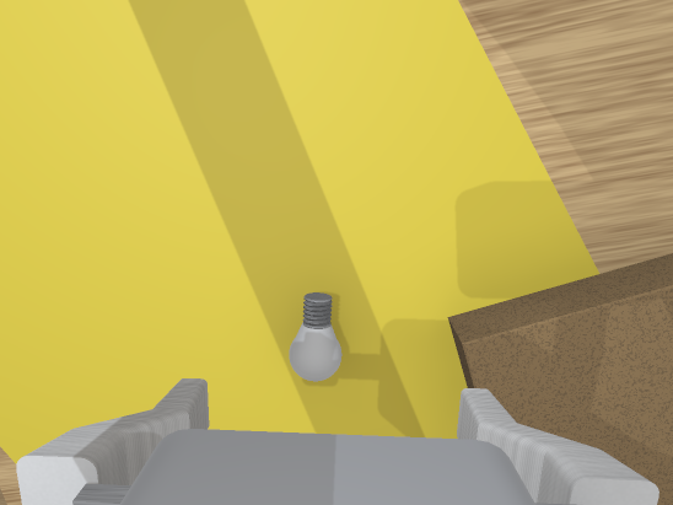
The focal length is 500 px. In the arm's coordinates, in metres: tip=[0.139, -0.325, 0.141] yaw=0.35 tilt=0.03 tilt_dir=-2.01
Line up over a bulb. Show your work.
Bulb: at (316, 340)
Going straight down, the gripper lands at: (341, 288)
Offset right in the image: about -0.011 m
Offset up in the image: about -0.019 m
Image right, in the arm's axes = (cos(yaw), sin(yaw)) = (cos(0.35), sin(0.35)) = (0.939, 0.343)
Image up, in the arm's axes = (-sin(yaw), cos(yaw)) = (-0.343, 0.939)
Move = offset right * image right + offset up * image up = -0.011 * (0.939, 0.343) + (-0.019) * (-0.343, 0.939) = (-0.004, -0.022) m
Target = tip + move = (0.139, -0.325) + (-0.004, -0.022) = (0.135, -0.347) m
Length of the move = sqrt((-0.004)^2 + (-0.022)^2) = 0.022 m
Lined up to begin with (within 0.02 m)? 0.022 >= 0.02, so no
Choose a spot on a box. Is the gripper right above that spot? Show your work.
Box: at (612, 371)
Going straight down, the gripper lands at: (341, 288)
Offset right in the image: about 0.118 m
Offset up in the image: about -0.023 m
Image right, in the arm's axes = (cos(yaw), sin(yaw)) = (cos(0.35), sin(0.35)) = (0.939, 0.343)
Image up, in the arm's axes = (-sin(yaw), cos(yaw)) = (-0.343, 0.939)
Move = offset right * image right + offset up * image up = 0.118 * (0.939, 0.343) + (-0.023) * (-0.343, 0.939) = (0.119, 0.019) m
Target = tip + move = (0.139, -0.325) + (0.119, 0.019) = (0.258, -0.306) m
Length of the move = sqrt(0.119^2 + 0.019^2) = 0.121 m
Lined up (within 0.02 m)? 0.121 >= 0.02, so no
